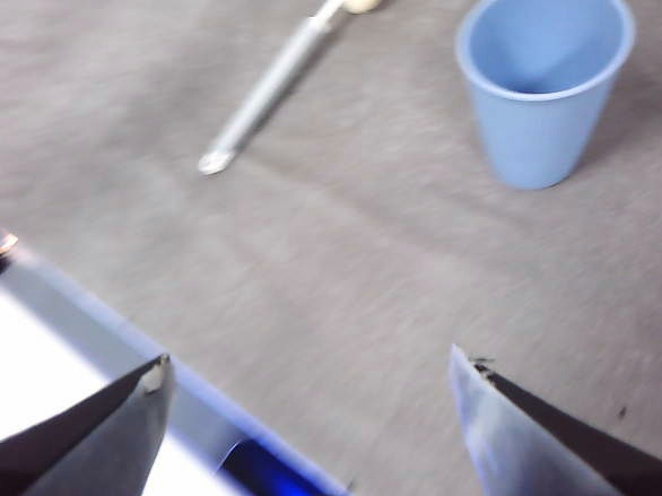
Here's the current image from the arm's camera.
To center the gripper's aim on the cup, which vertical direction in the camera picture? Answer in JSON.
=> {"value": "up"}
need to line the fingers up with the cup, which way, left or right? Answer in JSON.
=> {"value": "right"}
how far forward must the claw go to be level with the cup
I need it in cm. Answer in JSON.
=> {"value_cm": 21.9}
